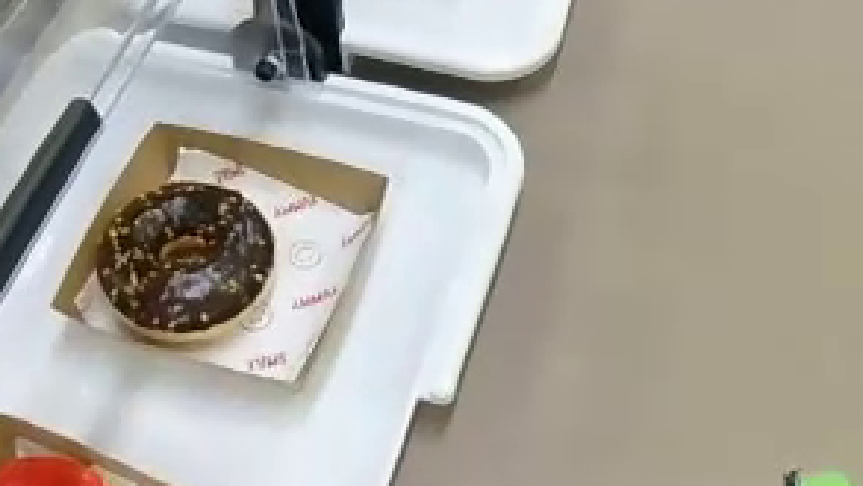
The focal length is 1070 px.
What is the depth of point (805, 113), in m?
0.624
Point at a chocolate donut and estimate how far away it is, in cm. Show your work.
Pixel: (184, 254)
Opposite edges: (98, 260), (272, 260)
Apparent span = 272 - 98 = 174 px
Real span ≈ 9.0 cm
Depth = focal length · real span / apparent span = 1070 · 9.0 / 174 = 55.3 cm
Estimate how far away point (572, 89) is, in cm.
64.0
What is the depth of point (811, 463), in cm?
49.6
